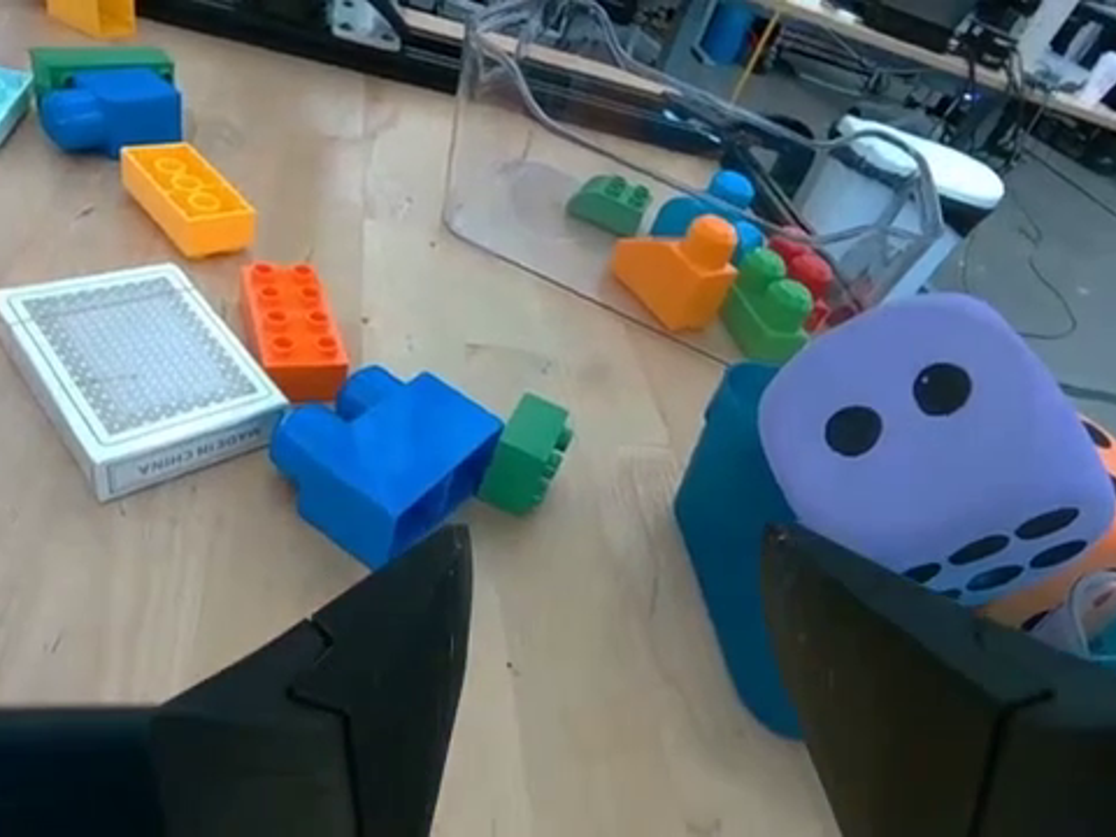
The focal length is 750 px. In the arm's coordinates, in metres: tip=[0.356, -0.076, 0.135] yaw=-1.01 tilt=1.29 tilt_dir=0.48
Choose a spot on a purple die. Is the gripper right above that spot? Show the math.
Purple die: at (935, 454)
Where the gripper would land: below the picture
Gap right in the picture ≈ 0.112 m
Gap up in the picture ≈ 0.088 m
Picture right, in the arm's axes = (cos(yaw), sin(yaw)) = (cos(-1.01), sin(-1.01)) = (0.532, -0.847)
Picture up, in the arm's axes = (-sin(yaw), cos(yaw)) = (0.847, 0.532)
Move = gap right × picture right + gap up × picture up = 0.112 × (0.532, -0.847) + 0.088 × (0.847, 0.532) = (0.134, -0.048) m
Target = tip + move = (0.356, -0.076) + (0.134, -0.048) = (0.490, -0.124) m
Distance to move = √(0.134² + (-0.048)²) = 0.142 m
Lined up (within 0.02 m)? 0.142 ≥ 0.02, so no
